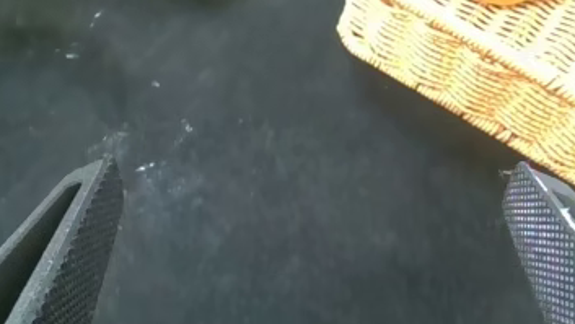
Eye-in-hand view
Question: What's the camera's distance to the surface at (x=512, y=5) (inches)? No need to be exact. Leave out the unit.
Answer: 14

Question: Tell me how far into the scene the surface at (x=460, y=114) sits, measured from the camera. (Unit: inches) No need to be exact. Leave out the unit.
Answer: 13

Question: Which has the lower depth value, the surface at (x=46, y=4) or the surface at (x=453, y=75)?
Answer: surface at (x=453, y=75)

